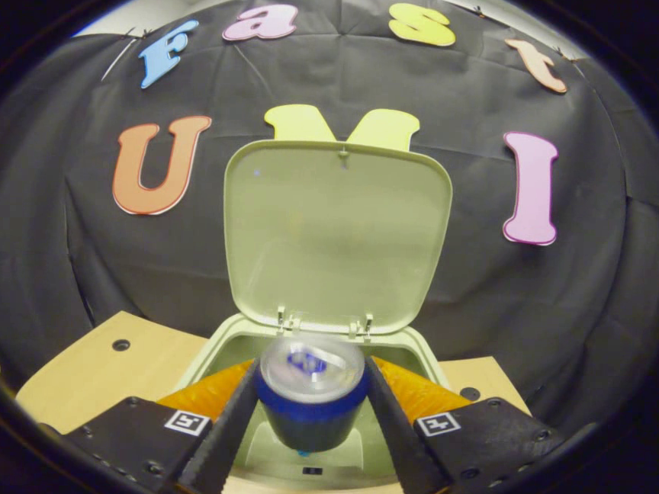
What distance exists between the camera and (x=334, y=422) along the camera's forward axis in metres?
0.095

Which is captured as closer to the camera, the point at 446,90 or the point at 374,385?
the point at 374,385

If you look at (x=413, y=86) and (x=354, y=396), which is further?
(x=413, y=86)

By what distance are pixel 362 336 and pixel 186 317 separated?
0.557 m

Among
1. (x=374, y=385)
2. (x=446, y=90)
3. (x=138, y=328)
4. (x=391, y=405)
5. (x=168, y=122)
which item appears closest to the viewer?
(x=391, y=405)

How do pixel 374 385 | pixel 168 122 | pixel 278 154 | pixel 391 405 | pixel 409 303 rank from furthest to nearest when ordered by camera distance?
1. pixel 168 122
2. pixel 409 303
3. pixel 278 154
4. pixel 374 385
5. pixel 391 405

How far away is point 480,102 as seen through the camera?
395 mm

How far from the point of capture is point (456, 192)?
0.461 metres

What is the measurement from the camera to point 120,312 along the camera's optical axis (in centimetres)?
55.7

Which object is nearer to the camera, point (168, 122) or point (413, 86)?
point (413, 86)

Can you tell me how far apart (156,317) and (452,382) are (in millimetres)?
849

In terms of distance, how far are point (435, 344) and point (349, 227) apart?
520 mm

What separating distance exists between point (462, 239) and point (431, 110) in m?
0.336

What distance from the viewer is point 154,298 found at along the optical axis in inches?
21.81

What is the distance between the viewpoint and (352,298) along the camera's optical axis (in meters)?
0.230

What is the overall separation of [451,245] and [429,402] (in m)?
0.468

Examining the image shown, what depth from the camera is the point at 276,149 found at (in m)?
0.177

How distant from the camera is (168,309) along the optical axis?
0.563 meters

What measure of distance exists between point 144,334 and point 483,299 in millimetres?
907

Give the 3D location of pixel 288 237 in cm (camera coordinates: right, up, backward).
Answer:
(-3.5, 0.9, -20.8)

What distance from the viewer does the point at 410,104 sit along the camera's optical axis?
437 mm

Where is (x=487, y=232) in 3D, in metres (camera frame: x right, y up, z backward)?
(0.348, 0.041, -0.456)

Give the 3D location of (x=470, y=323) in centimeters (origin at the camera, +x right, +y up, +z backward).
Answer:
(35.9, -21.4, -51.4)
